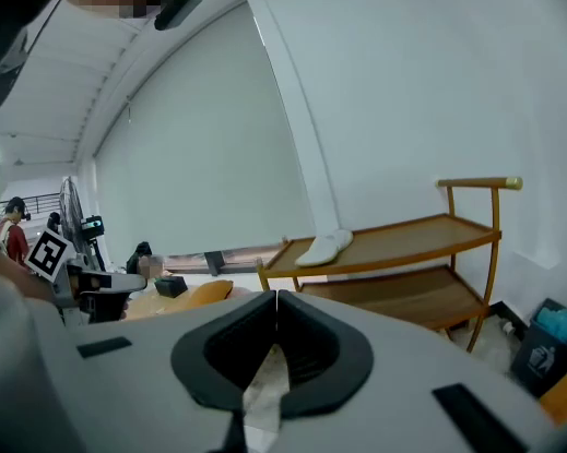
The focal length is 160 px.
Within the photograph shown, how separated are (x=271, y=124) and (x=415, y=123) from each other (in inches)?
27.38

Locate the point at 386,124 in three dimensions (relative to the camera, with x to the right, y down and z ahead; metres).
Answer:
(0.401, -0.386, 0.512)

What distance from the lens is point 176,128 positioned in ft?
3.349

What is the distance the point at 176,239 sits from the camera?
128.7 cm

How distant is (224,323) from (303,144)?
2.247 ft

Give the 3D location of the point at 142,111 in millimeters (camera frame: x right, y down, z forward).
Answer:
(-1440, -1138, 1132)

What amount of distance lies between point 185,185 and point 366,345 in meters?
1.353

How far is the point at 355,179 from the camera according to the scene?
607 millimetres

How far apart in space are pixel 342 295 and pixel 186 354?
0.670 m

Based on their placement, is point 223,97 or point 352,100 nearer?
point 352,100

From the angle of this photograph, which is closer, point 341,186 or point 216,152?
point 341,186

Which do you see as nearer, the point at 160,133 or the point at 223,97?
the point at 223,97

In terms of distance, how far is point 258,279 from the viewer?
1.085 meters

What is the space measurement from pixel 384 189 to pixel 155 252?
2.001 m

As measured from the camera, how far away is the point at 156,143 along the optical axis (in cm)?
113.2

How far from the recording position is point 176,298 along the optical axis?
0.874 m

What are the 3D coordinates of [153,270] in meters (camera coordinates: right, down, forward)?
(-1.391, 0.495, 1.495)

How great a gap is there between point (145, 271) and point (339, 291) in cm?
182.2

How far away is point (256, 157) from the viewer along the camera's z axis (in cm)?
88.4

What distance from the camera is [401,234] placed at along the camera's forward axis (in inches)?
18.43

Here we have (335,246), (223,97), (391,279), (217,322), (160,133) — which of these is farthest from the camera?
(160,133)

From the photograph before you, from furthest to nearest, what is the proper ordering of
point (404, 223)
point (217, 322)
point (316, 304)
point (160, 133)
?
point (160, 133), point (404, 223), point (316, 304), point (217, 322)

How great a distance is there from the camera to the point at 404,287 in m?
0.527
